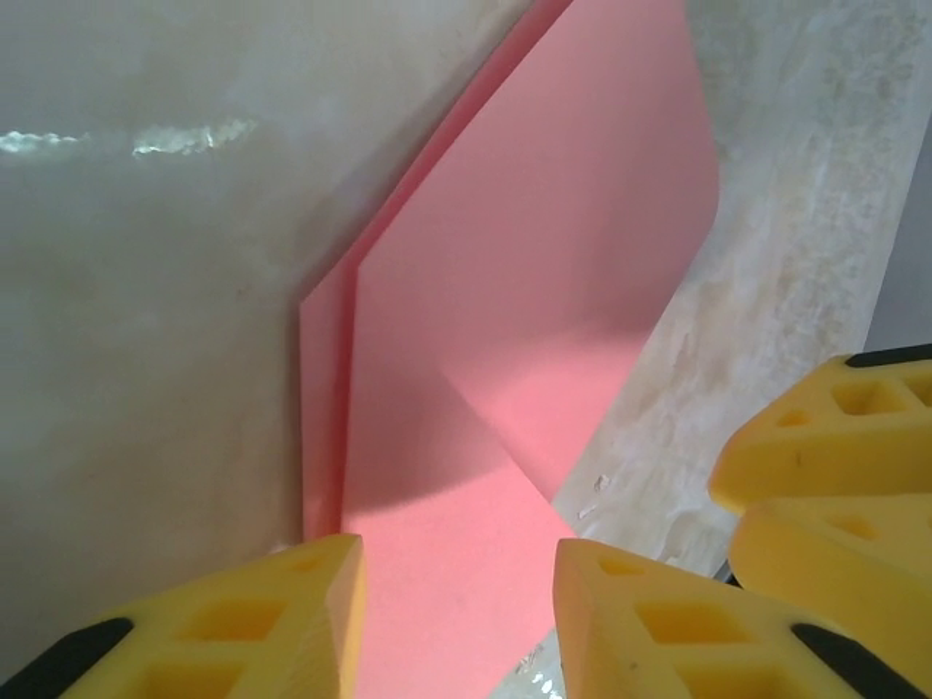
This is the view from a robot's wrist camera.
What's the straight-line gap from fingertip to the pink sheet near (474,338)? Answer: 4.4 cm
